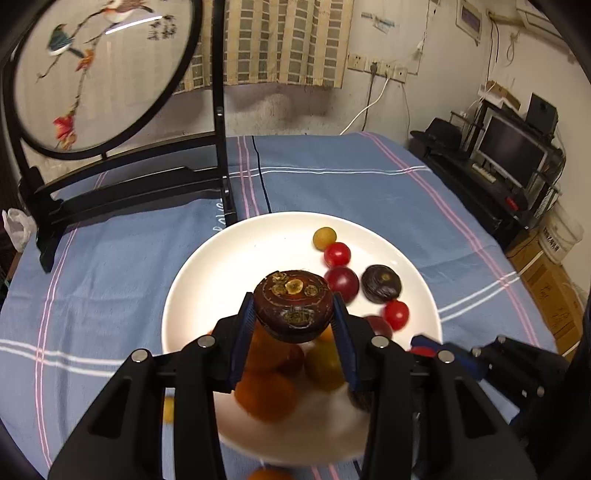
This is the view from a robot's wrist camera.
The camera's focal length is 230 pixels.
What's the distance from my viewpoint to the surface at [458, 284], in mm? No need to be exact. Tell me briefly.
The depth is 247 millimetres.
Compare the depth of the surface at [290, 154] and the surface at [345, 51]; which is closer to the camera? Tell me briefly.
It's the surface at [290, 154].
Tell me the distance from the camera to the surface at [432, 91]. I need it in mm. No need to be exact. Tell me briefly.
873 millimetres or so.
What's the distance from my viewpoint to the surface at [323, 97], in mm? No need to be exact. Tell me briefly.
Roughly 855 millimetres from the viewpoint.
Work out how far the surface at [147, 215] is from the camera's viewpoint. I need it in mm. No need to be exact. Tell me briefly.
I'd say 294 millimetres.
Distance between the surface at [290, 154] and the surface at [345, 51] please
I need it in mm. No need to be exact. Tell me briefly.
They're about 586 millimetres apart.
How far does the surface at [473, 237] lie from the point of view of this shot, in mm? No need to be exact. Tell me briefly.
Roughly 301 millimetres.
